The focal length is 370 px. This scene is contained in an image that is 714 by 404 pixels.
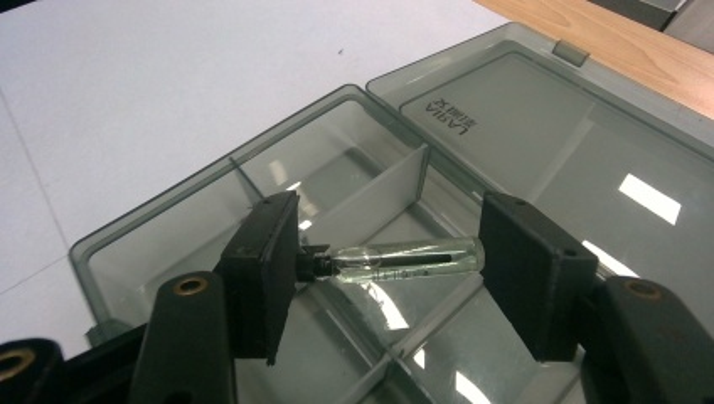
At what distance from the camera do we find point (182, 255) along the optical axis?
0.17 meters

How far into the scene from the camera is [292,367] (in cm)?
14.1

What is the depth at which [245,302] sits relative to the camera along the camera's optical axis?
2.68 inches

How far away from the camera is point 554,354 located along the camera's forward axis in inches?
2.84

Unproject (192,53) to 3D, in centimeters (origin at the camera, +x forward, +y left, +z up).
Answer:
(24.8, 11.1, 10.1)

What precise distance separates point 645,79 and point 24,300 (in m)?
0.37

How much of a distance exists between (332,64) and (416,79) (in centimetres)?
6.1

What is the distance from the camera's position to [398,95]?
0.660 feet

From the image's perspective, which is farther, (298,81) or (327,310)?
(298,81)

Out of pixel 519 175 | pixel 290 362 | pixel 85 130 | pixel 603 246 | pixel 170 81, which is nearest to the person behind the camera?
pixel 290 362

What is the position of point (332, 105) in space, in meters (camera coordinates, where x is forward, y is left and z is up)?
(0.167, 0.011, 0.044)

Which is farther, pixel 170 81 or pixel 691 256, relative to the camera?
pixel 170 81

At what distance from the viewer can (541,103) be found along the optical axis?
8.29 inches

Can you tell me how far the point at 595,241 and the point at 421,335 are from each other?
0.09 meters

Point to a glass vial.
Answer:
(404, 258)

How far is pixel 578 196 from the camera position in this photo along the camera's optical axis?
0.585 feet

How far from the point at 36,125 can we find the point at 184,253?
141 mm

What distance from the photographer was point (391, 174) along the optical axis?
141mm
